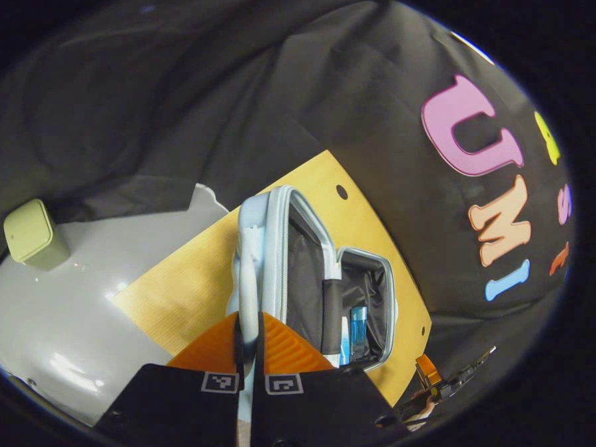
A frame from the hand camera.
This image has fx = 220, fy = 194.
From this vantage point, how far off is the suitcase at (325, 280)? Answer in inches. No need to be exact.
14 in
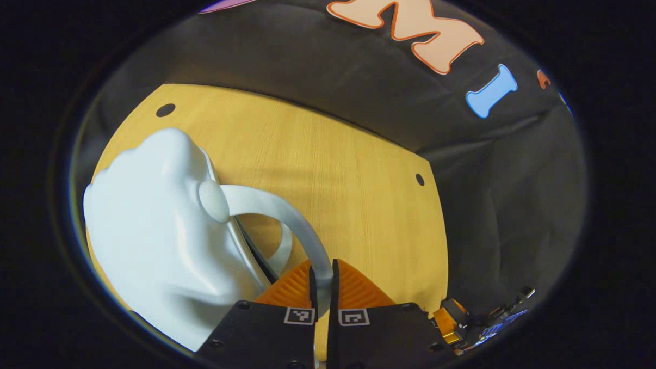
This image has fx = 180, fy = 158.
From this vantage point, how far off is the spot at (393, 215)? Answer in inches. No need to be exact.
17 in
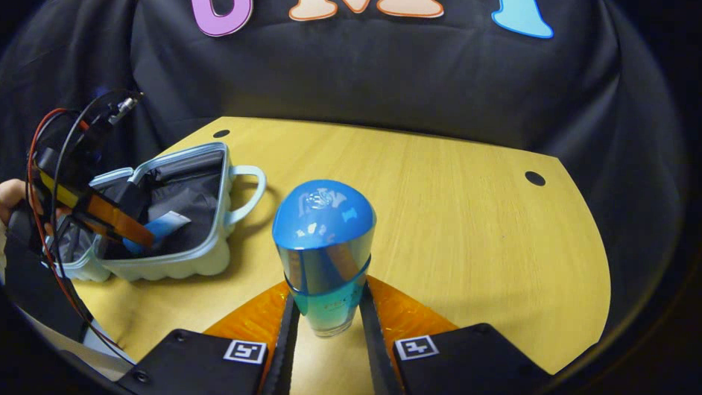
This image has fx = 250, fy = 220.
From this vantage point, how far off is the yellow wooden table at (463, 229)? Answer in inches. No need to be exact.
14 in
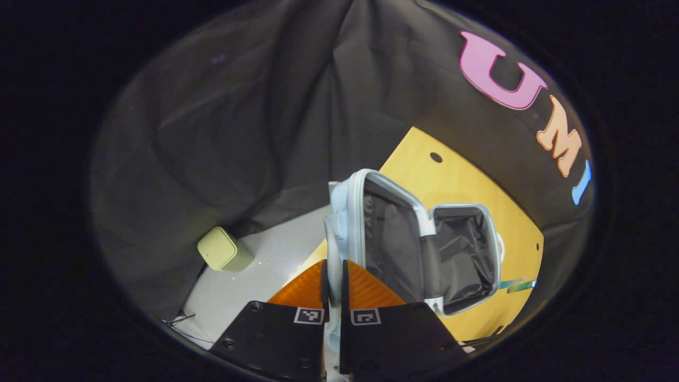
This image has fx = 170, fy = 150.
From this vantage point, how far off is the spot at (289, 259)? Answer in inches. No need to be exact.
35 in
